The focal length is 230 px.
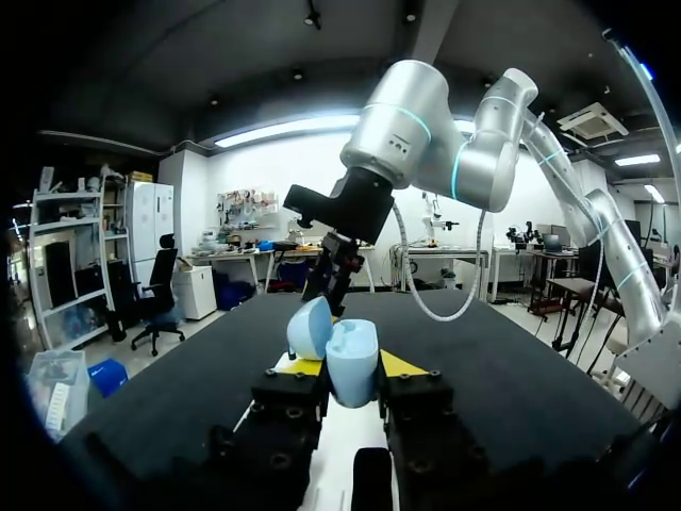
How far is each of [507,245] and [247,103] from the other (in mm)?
4369

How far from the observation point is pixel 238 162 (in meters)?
3.053

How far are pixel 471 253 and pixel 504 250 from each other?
73.3 cm

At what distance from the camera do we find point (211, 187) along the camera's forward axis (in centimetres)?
311.6

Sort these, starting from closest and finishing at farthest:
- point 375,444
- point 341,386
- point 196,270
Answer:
point 341,386 < point 375,444 < point 196,270

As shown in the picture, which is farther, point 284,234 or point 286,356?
point 284,234

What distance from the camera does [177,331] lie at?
5.432 feet

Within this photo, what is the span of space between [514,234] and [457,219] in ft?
2.834

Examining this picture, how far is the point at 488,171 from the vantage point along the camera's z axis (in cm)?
21.9

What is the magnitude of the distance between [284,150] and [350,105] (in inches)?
48.42

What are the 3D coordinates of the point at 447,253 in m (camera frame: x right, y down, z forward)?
(0.930, -0.143, 2.160)

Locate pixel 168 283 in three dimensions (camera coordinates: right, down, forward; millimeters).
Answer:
(-1851, 156, 1641)

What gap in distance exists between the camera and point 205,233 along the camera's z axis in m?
3.024

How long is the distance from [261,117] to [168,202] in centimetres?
188.3

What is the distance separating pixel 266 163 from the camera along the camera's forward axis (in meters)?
3.042

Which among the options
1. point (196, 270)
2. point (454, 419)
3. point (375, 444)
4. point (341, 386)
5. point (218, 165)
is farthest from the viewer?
point (218, 165)

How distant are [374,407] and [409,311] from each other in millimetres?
342

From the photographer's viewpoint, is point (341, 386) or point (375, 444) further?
point (375, 444)

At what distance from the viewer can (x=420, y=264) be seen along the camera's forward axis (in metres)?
3.035

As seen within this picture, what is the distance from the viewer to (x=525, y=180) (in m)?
2.776

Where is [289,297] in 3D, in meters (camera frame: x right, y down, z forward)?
(-0.203, 0.091, 0.664)

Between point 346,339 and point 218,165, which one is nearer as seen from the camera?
point 346,339

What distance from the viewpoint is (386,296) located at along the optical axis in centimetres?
65.2
